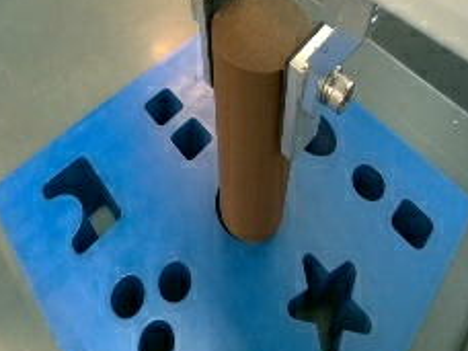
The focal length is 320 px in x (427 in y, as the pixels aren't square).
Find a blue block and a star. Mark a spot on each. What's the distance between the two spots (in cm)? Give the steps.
Blue block: at (130, 191), depth ≈ 20.6 cm
Star: at (327, 302), depth ≈ 22.6 cm
Difference across the image ≈ 14.5 cm
Depth difference = 22.6 - 20.6 = 2.0 cm
Total distance = √(difference across the image² + depth difference²) = √(14.5² + 2.0²) = 14.6 cm
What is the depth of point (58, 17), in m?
0.363
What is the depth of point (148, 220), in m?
0.198
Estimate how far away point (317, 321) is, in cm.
22.2
